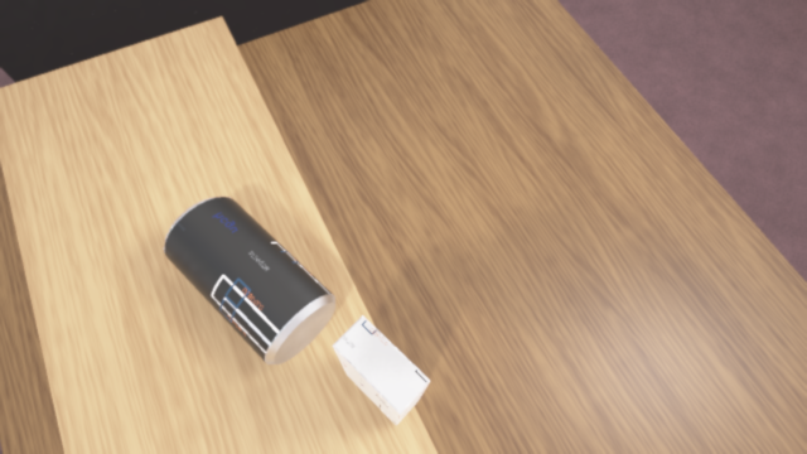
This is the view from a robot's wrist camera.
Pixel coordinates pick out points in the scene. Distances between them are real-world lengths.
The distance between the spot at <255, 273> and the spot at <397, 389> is 135 millimeters.
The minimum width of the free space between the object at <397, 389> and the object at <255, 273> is 37 millimeters.
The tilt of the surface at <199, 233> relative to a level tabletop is 9°.
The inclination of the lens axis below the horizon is 65°.
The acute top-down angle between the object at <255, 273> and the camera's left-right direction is 43°.
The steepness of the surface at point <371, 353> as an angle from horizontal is 0°.
